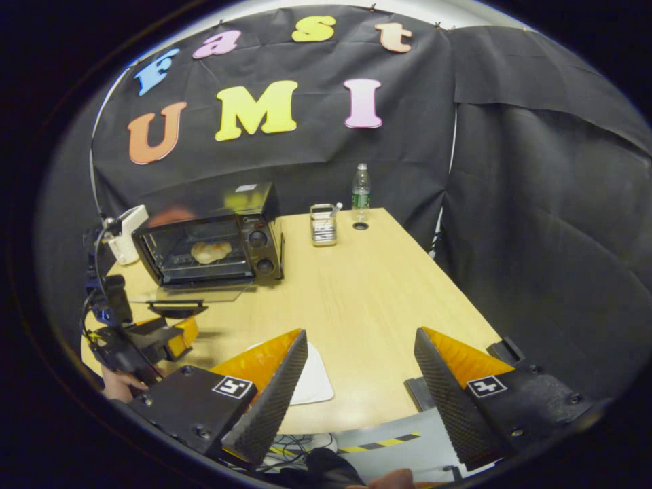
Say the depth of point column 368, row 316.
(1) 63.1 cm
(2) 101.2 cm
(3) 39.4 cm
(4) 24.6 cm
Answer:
3
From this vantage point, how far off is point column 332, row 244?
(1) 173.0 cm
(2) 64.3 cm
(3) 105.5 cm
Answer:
2
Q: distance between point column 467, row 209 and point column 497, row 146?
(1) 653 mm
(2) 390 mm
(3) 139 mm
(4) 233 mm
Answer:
2
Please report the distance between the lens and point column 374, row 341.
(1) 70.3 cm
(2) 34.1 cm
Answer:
2
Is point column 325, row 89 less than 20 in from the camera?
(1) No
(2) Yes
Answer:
1
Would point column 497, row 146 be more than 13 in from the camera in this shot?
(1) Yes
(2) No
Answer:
1
